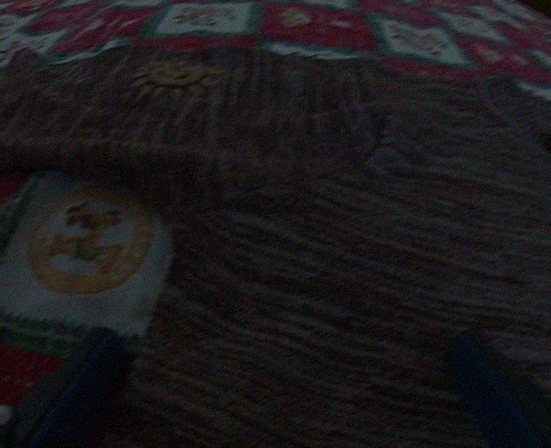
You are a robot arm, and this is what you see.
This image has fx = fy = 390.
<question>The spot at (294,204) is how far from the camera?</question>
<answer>Measured from the camera, the spot at (294,204) is 141 mm away.</answer>
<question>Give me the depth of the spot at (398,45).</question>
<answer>The camera sees the spot at (398,45) at a depth of 292 mm.</answer>
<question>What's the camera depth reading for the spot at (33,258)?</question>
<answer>The range from the camera to the spot at (33,258) is 124 mm.</answer>
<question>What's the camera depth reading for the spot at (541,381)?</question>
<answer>Seen from the camera, the spot at (541,381) lies at a depth of 97 mm.</answer>
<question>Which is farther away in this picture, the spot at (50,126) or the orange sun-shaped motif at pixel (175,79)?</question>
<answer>As for the spot at (50,126) and the orange sun-shaped motif at pixel (175,79), the farther away is the orange sun-shaped motif at pixel (175,79).</answer>
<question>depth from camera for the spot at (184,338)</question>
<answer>Measured from the camera, the spot at (184,338) is 106 mm away.</answer>
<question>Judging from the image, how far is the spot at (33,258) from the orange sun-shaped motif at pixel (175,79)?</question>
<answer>The distance separating the spot at (33,258) and the orange sun-shaped motif at pixel (175,79) is roughly 130 mm.</answer>
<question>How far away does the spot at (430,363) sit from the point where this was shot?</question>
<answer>The camera sees the spot at (430,363) at a depth of 103 mm.</answer>
